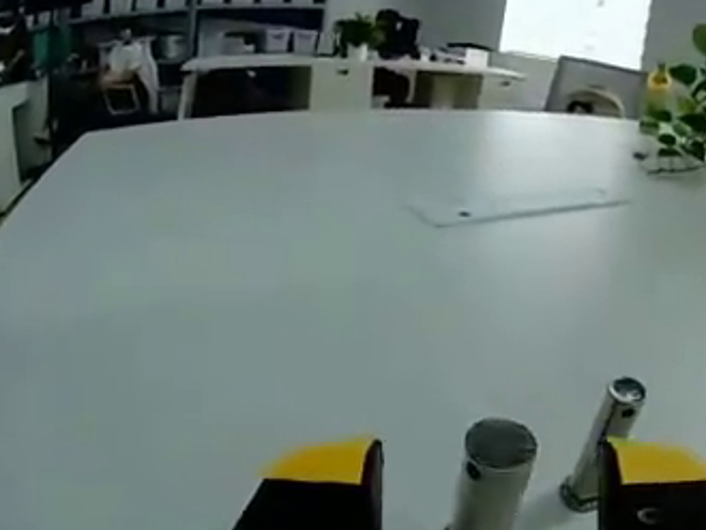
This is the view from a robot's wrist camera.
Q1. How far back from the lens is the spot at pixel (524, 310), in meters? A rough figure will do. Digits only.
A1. 0.28

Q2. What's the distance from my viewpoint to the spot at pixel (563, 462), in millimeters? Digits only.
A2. 170

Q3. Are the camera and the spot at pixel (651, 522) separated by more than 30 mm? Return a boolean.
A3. true

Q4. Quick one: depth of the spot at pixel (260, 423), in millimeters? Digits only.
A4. 200

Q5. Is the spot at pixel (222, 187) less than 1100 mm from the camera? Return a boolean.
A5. true

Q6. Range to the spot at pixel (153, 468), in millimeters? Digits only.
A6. 172

